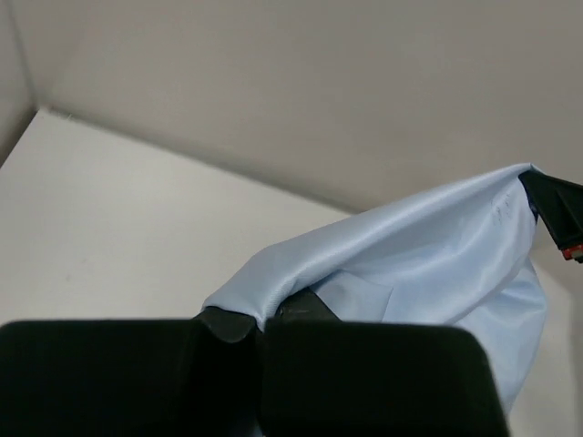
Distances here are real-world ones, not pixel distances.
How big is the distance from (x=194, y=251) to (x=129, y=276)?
0.369ft

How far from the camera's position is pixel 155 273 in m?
0.588

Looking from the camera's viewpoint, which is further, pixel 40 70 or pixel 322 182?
pixel 322 182

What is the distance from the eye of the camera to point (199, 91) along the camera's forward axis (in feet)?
1.926

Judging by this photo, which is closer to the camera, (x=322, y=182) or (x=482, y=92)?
(x=482, y=92)

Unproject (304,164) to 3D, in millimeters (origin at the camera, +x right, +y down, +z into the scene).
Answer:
(27, -116, 726)

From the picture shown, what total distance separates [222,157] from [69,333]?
2.361ft

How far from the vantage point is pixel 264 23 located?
475 millimetres

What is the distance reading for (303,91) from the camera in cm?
56.7

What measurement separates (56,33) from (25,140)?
19.0 cm

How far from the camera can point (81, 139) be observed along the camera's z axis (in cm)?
63.6

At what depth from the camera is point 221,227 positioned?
2.214 feet

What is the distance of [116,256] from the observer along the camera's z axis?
57.4cm

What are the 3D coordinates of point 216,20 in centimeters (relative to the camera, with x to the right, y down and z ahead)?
(-10.1, -27.1, 47.8)

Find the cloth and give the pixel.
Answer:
(401, 245)

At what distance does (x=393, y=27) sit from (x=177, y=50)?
30.8 centimetres

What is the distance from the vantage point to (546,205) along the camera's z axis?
36.1cm
